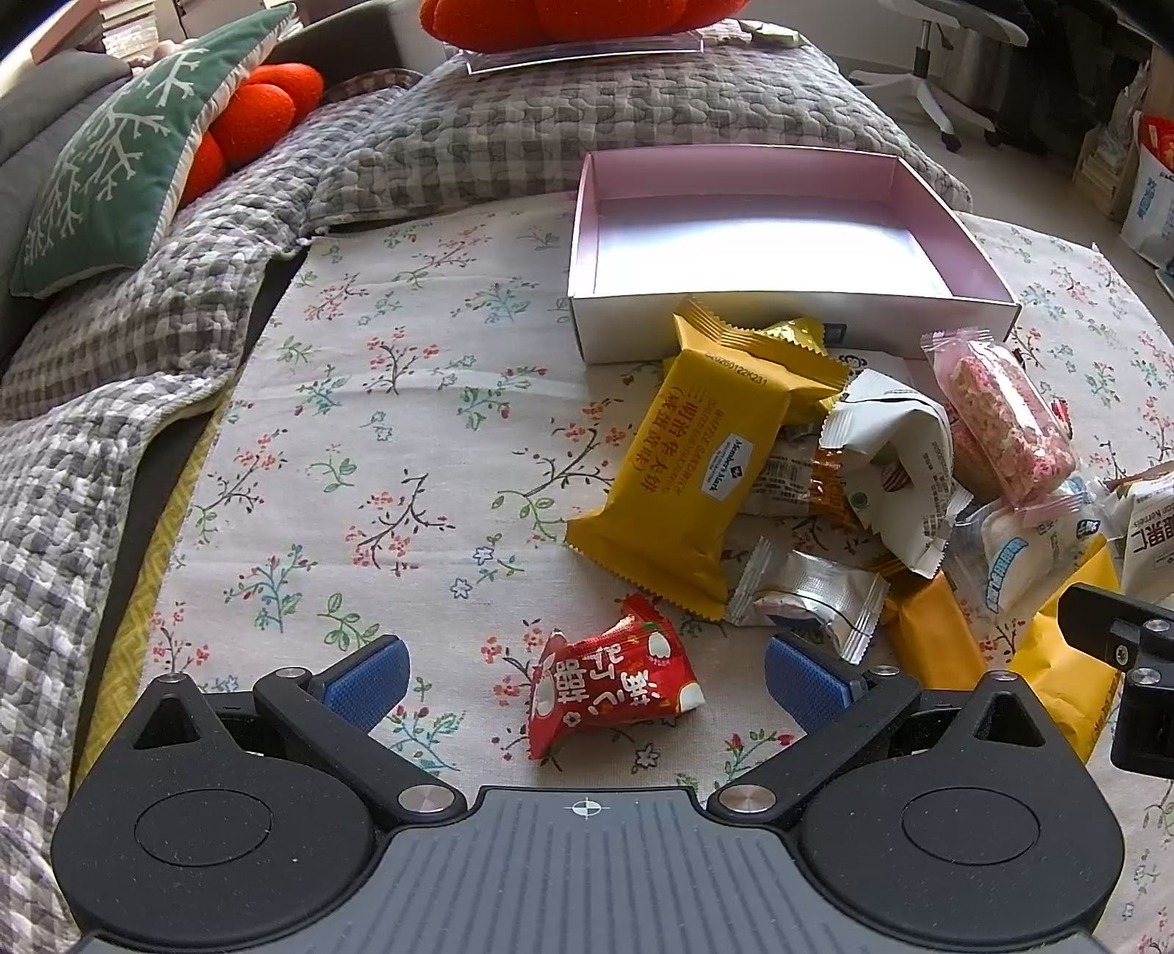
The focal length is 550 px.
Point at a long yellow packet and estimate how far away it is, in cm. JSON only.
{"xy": [676, 470], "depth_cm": 19.8}
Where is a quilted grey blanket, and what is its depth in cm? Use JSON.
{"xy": [147, 330], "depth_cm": 32.0}
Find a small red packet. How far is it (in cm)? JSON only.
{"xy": [608, 682], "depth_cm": 17.3}
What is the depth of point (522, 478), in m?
0.260
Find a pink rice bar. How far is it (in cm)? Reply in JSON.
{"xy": [1006, 425], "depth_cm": 18.3}
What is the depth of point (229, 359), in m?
0.328
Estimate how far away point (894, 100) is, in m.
1.215
